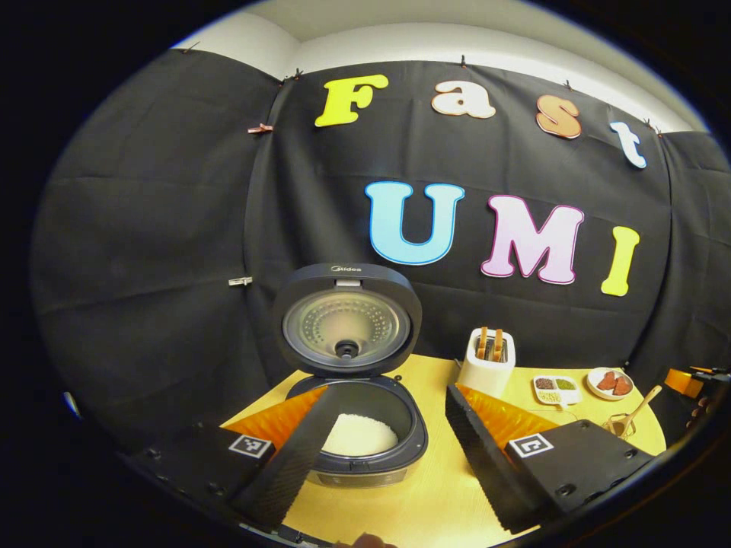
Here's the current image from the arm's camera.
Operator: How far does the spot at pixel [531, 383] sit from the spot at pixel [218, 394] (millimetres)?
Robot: Measured point to point, the spot at pixel [218, 394] and the spot at pixel [531, 383] are 1178 millimetres apart.
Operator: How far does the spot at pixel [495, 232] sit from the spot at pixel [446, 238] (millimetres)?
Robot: Measured point to point, the spot at pixel [446, 238] and the spot at pixel [495, 232] are 163 millimetres apart.
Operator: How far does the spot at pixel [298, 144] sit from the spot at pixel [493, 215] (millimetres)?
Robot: Measured point to point, the spot at pixel [493, 215] and the spot at pixel [298, 144] are 813 millimetres apart.
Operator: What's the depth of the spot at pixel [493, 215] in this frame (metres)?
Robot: Seen from the camera, the spot at pixel [493, 215] lies at a depth of 0.676 metres.
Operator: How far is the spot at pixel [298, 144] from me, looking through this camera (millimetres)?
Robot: The distance from the camera to the spot at pixel [298, 144] is 856 millimetres.
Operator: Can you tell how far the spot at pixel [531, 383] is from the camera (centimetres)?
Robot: The distance between the lens and the spot at pixel [531, 383] is 54.5 centimetres.
